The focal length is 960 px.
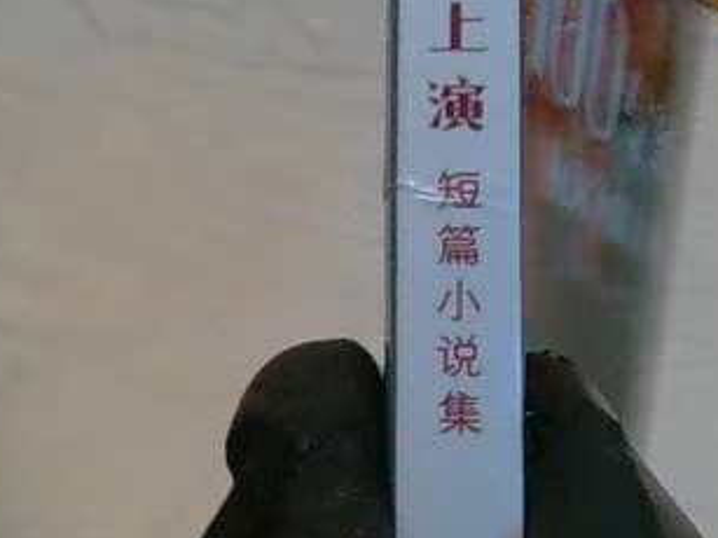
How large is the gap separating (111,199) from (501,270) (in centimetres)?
54.4

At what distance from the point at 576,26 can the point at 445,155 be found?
65mm

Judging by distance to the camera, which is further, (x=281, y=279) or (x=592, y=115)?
(x=281, y=279)

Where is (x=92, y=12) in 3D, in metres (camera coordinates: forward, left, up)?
(0.849, 0.235, 0.226)

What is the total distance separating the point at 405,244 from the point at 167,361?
40.4cm

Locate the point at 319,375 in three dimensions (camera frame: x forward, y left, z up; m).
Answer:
(0.083, 0.003, -0.009)

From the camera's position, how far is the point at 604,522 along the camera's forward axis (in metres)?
0.065

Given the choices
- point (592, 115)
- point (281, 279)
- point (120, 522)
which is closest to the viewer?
point (592, 115)

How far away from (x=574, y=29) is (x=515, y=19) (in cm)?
5.8

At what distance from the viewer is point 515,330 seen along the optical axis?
7.1cm

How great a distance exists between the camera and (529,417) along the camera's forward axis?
8.0 centimetres

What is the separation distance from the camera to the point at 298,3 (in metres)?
0.850

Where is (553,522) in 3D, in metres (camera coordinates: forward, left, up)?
(0.066, -0.014, -0.018)

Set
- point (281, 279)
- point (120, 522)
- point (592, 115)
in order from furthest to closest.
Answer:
1. point (281, 279)
2. point (120, 522)
3. point (592, 115)

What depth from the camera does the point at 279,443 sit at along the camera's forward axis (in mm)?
74

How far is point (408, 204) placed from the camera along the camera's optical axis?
0.242 feet

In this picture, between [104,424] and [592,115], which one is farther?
[104,424]

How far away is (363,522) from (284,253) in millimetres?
474

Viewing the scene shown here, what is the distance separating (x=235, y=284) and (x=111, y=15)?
16.87 inches

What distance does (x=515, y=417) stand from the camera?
7.0cm

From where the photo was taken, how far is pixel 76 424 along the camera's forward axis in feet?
1.398

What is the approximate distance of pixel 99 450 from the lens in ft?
1.355
